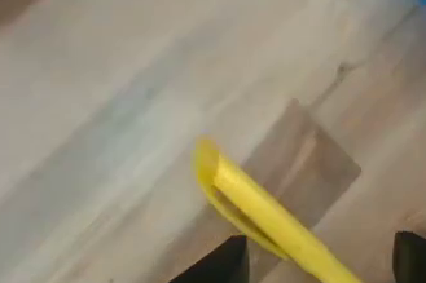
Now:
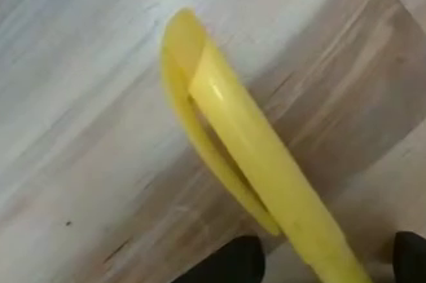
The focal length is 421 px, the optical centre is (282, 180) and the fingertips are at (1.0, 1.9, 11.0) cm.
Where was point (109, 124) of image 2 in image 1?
[138, 215]
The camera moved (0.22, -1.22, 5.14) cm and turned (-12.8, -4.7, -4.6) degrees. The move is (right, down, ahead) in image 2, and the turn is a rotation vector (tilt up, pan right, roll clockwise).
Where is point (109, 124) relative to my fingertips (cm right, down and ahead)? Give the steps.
In image 1: (138, 215)
Lens distortion: small
Corrected for the turn = (138, 215) rotated by (12.8, 4.7, 4.6) degrees = (176, 111)
Parallax in x = 176 − 109 = 67 px
Pixels from centre = 176 − 282 = -106 px
Depth = (focal length × move right − pixels from centre × move ahead) / parallax = (421 × 0.22 − (-106) × 5.14) / 67 = (92.62 − (-544.84)) / 67 = 637.46 / 67 = 9.5 cm
Right of the camera = (x − centre x) × depth / focal length = (109 − 282) × 9.5 / 421 = -3.9 cm
Down from the camera = (y − centre y) × depth / focal length = (124 − 180) × 9.5 / 421 = -1.3 cm
From the fingertips = (right, down, depth) − fingertips = (-3.9, -1.3, 9.5) − (1.0, 1.9, 11.0) = (-4.9, -3.2, -1.5) cm
Is that point where the fingertips would close? no
